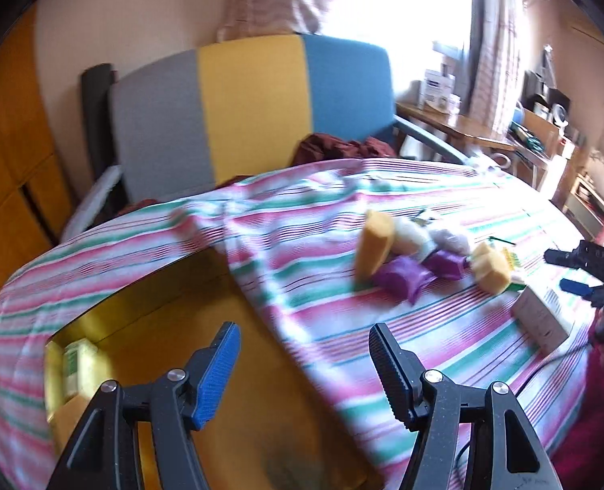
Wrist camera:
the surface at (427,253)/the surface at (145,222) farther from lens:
the surface at (145,222)
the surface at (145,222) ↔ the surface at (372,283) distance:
39.2 cm
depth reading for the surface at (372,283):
28.4 cm
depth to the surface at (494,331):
22.3 cm
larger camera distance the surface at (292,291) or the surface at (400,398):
the surface at (292,291)
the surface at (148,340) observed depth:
22.9 cm
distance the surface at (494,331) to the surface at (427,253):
13.8 cm
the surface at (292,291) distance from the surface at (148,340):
18.2 cm
